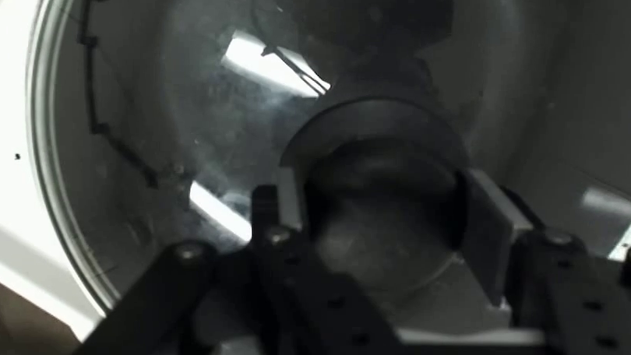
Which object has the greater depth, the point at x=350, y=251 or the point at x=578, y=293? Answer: the point at x=350, y=251
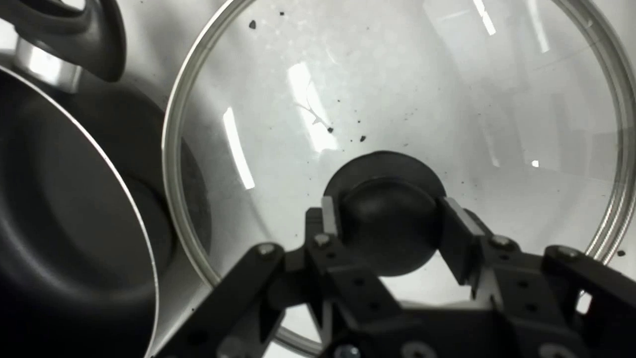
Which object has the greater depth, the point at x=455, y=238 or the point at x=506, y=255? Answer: the point at x=455, y=238
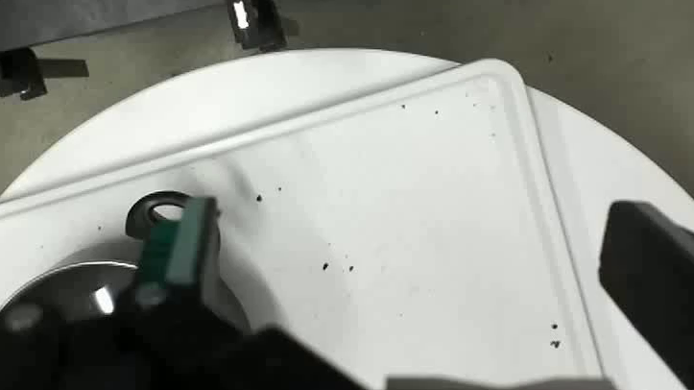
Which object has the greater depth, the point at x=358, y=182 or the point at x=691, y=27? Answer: the point at x=691, y=27
